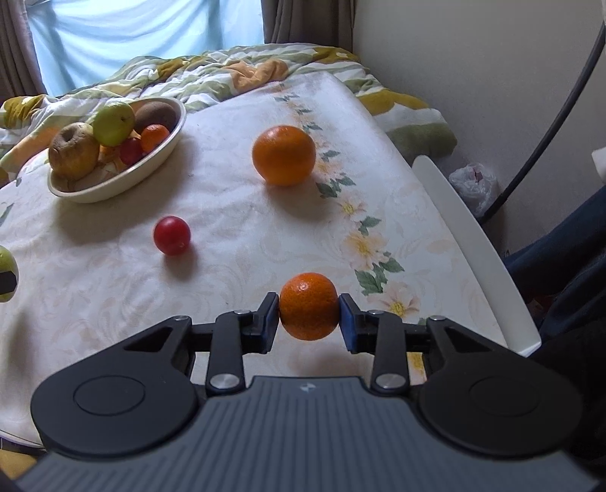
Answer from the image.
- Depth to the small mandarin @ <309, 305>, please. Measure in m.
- 0.120 m.
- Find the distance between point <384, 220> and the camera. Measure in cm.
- 22.7 cm.
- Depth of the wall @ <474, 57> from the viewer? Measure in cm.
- 54.0 cm.
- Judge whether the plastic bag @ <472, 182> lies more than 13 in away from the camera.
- Yes.
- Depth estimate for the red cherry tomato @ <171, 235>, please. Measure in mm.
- 194 mm.
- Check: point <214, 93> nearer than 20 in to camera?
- No.
